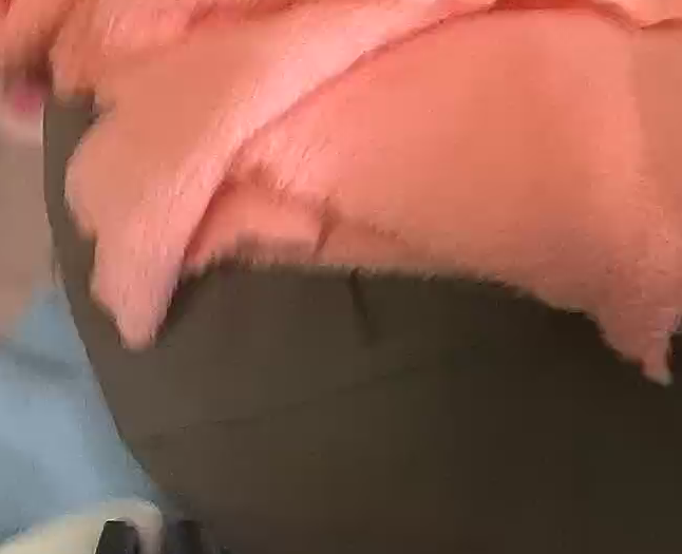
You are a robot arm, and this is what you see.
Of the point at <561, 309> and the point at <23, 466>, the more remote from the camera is the point at <23, 466>.
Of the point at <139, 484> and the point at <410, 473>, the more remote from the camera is the point at <139, 484>.
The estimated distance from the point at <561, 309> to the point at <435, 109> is 5 cm.
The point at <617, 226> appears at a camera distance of 15 cm.
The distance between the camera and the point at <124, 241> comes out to 19 cm.
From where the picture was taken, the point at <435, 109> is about 16 cm away.
